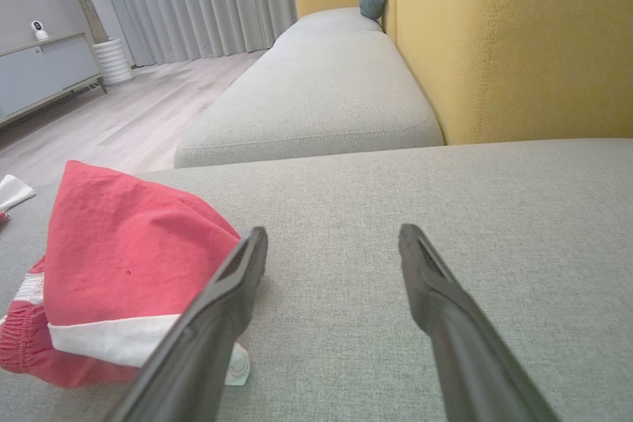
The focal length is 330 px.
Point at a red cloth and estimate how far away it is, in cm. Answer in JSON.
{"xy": [140, 240], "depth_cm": 21.2}
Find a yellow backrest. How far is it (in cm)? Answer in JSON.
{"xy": [535, 29], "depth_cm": 44.4}
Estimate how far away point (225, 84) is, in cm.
249.9
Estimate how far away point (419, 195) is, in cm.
33.9
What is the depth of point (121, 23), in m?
3.495
